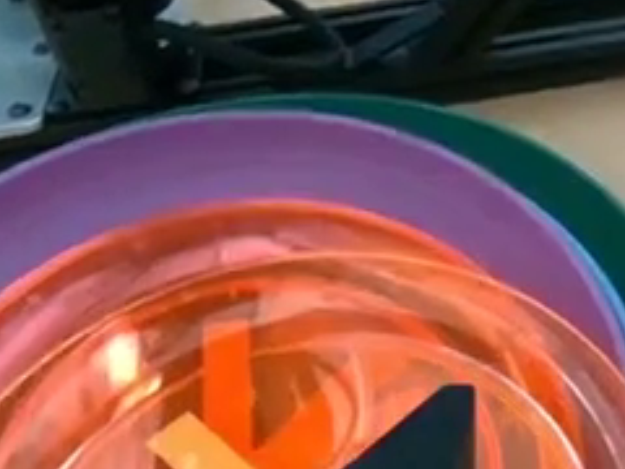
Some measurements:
Q: What is the distance between the camera and the purple plate seen at [35, 204]? Use millimetres. No need to be exact. Leave out the unit.
A: 247
Q: Distance of the spot at [136, 53] from the lens? Use millimetres. No need to be exact. Leave out the unit.
A: 379
Q: For the spot at [214, 45] and the spot at [287, 238], whose distance to the camera is larger?
A: spot at [214, 45]
Q: distance camera the spot at [253, 452]
Use millimetres. No need to be exact. Leave out the unit.
A: 200
Q: How far into the scene is the spot at [240, 178], counting from the camera? Use millimetres. No need to be exact. Leave out the unit.
A: 243
Q: Is the spot at [480, 61] in excess of 280 millimeters from the lens? Write 1 for yes and 0 for no.
A: 1
Q: What's the distance from my viewpoint to the spot at [238, 217]? Use millimetres. No need to be exact. Leave out the unit.
A: 233
Q: Estimate the real-world distance between the spot at [240, 178] and the purple plate seen at [35, 204]. Use millimetres. No need to be exact. Leave out the unit.
A: 55
